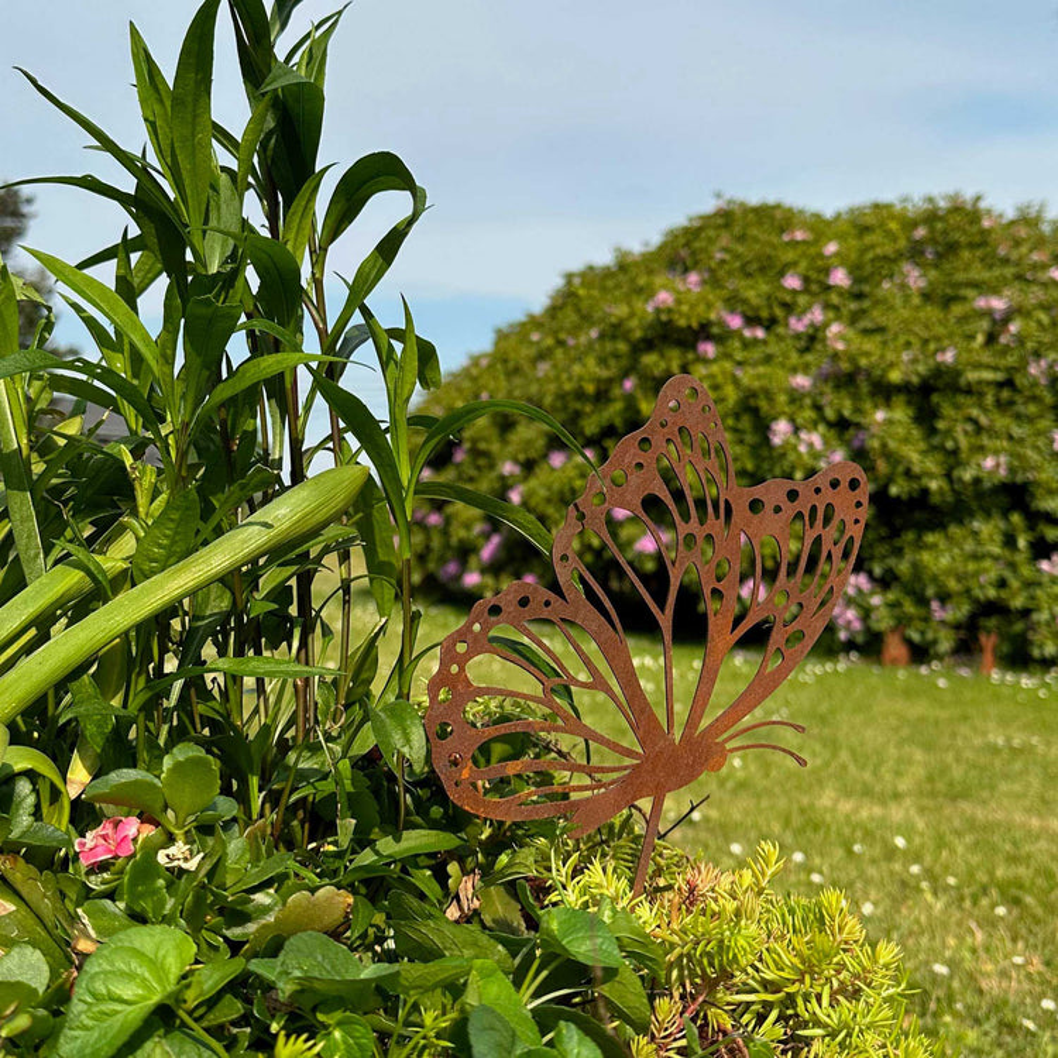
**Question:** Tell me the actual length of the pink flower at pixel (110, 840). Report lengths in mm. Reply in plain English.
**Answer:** Around 37 millimeters long.

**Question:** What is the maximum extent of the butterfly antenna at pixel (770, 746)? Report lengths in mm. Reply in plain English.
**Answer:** 43 millimeters or so.

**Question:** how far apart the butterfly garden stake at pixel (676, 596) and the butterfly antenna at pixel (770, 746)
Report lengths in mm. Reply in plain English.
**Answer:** They're about 97 millimeters apart.

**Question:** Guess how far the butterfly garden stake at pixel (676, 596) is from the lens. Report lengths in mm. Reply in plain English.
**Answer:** 853 millimeters.

